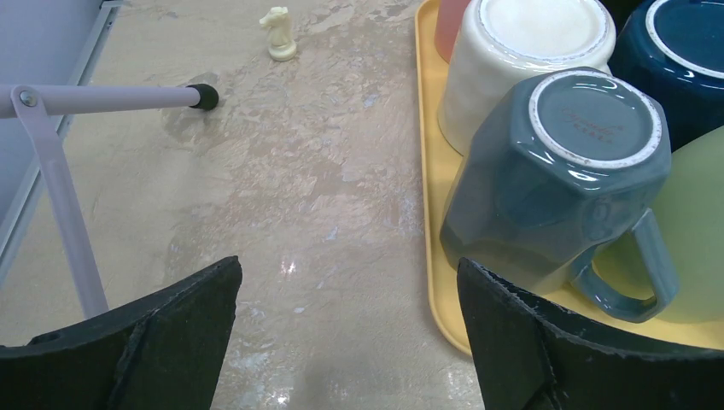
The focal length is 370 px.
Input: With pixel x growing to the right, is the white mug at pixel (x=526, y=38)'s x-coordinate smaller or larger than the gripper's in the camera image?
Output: larger
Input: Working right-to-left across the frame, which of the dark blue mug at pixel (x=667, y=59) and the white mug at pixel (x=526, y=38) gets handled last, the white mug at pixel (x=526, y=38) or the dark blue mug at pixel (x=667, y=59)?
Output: the white mug
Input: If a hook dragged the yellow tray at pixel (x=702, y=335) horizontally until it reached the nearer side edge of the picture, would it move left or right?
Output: right
